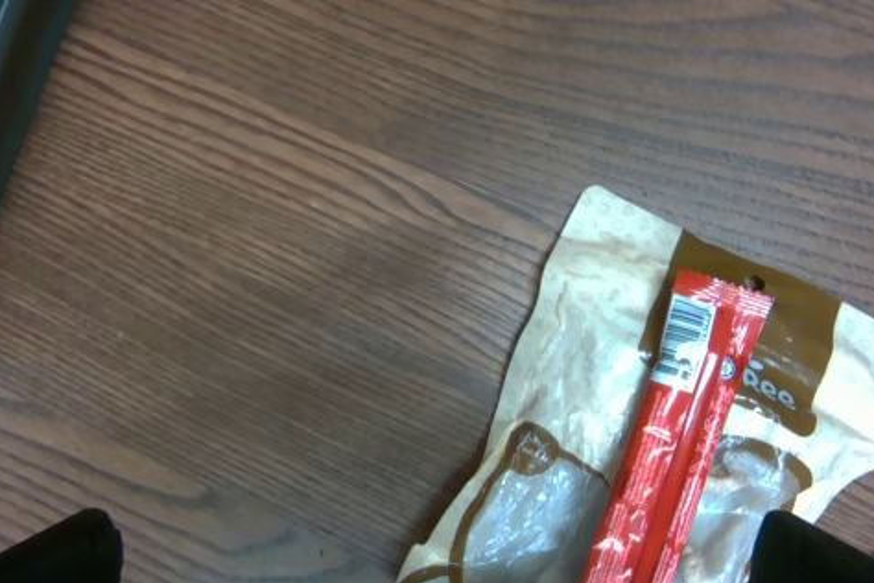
gripper lateral delta to the red stick pack at (x=718, y=312):
4 inches to the right
the red stick pack at (x=718, y=312) distance from viewpoint:
8 inches
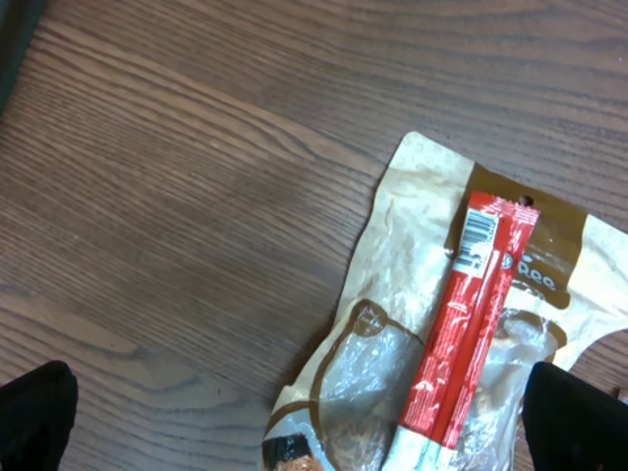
gripper lateral delta to the brown snack bag at (x=573, y=301):
6 inches to the right
the red stick pack at (x=500, y=221) distance from viewpoint:
8 inches
